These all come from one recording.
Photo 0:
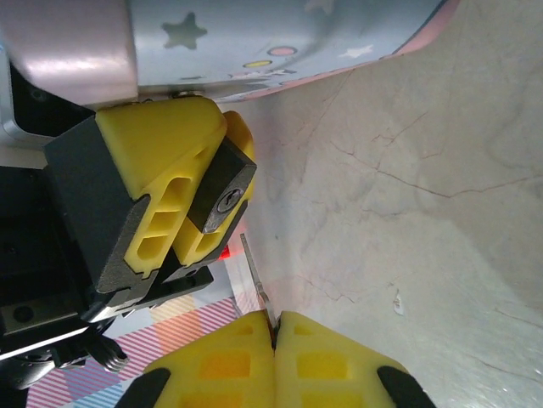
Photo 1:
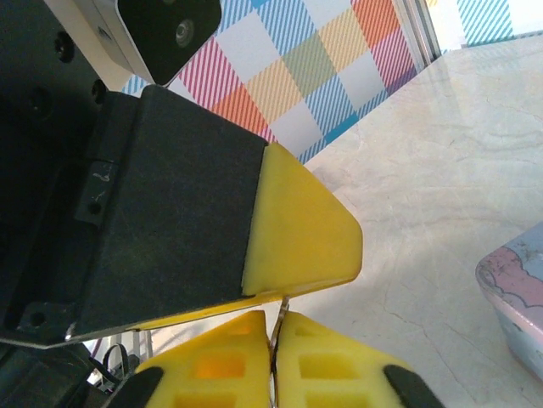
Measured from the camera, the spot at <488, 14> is 561 mm away.
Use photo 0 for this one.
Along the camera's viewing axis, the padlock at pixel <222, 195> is 115 mm out.
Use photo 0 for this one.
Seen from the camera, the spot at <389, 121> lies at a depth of 104 mm.
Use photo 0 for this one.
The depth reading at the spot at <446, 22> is 77 mm.
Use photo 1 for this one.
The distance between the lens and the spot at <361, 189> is 433 mm.
